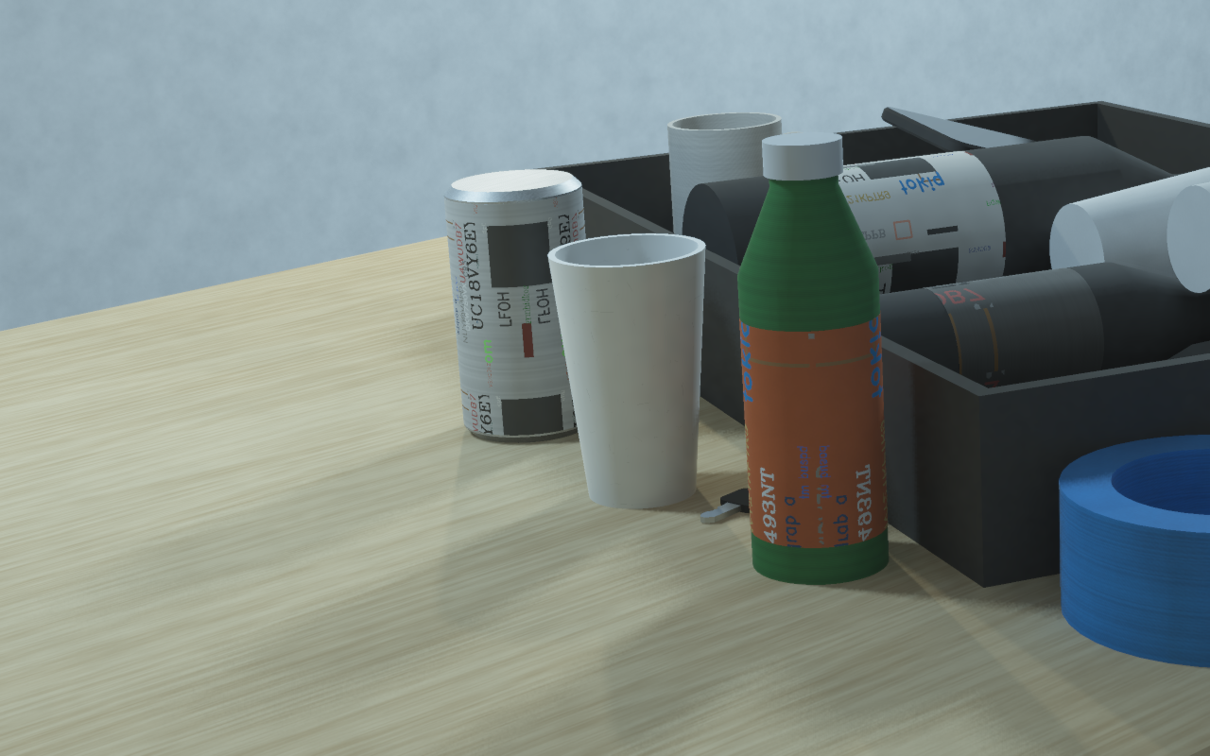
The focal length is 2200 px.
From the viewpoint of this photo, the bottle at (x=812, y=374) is 81.8 cm away.
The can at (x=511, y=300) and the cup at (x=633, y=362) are 12.6 cm apart.
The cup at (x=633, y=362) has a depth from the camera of 92.0 cm.
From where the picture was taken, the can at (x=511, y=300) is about 102.9 cm away.
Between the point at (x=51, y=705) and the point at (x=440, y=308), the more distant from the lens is the point at (x=440, y=308).
